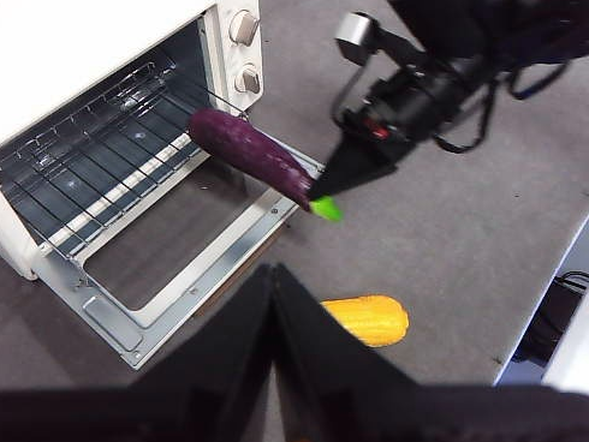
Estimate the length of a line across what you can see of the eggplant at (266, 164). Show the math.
Physical size ≈ 3.8 cm
Edge pixels: (258, 179), (278, 145)
Size in the image = √((278 - 258)² + (179 - 145)²) = 39 px
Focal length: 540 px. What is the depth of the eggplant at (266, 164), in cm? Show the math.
Distance from the camera = focal length · physical size / size in the image = 540 · 3.8 / 39 = 52.6 cm
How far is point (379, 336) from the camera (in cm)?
49.9
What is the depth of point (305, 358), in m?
0.086
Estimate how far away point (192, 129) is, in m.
0.564
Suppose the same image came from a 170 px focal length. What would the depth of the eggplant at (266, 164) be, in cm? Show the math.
Distance from the camera = focal length · physical size / size in the image = 170 · 3.8 / 39 = 16.6 cm
